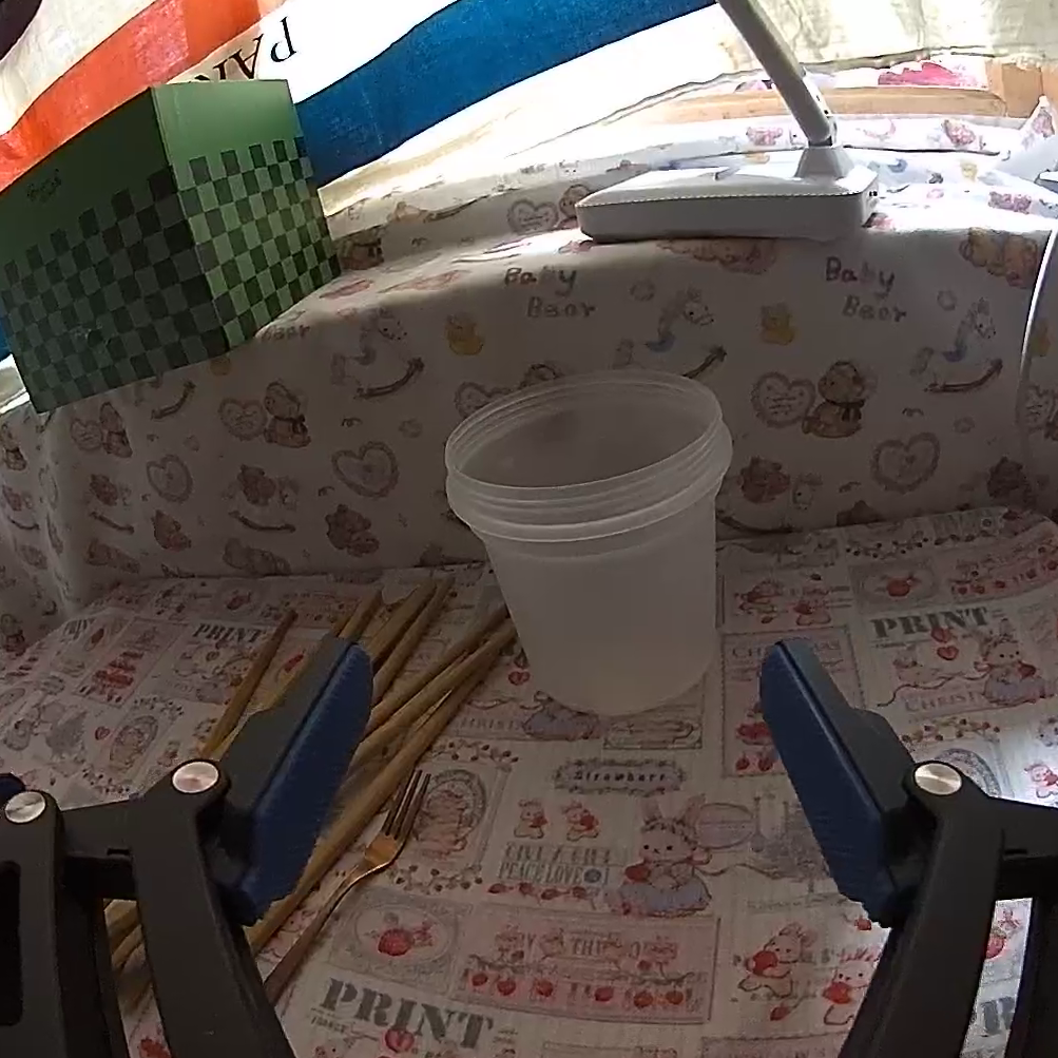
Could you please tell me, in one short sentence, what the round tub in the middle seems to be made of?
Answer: It seems to be made of translucent plastic.
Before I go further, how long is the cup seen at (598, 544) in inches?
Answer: about 5.2 inches
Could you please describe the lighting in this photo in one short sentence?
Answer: Bright light comes from the back at the upper right, while the foreground is dimmer.
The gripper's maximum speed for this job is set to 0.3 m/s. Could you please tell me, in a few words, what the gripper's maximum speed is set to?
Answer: 0.3 m/s
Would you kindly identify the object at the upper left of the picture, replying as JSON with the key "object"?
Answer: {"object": "green checkered box"}
